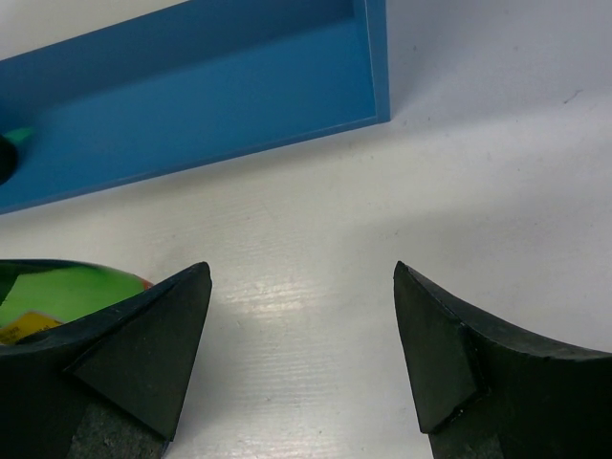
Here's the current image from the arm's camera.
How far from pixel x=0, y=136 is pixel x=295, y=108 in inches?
12.3 inches
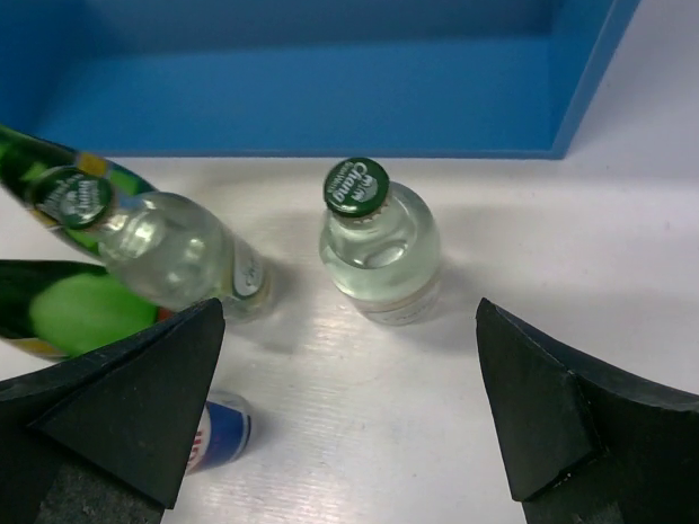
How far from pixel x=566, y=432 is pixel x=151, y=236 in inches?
8.0 inches
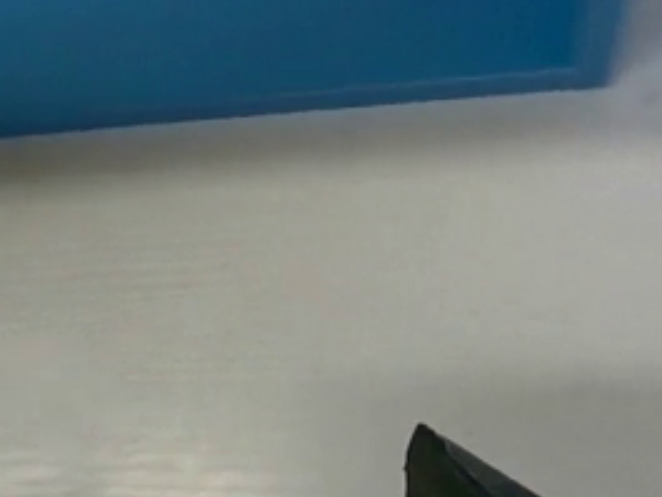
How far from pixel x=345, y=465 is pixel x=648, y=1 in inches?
7.2 inches
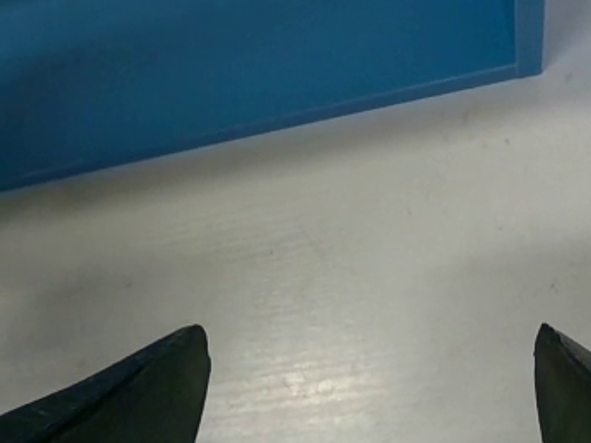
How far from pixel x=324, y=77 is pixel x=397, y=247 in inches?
3.7 inches
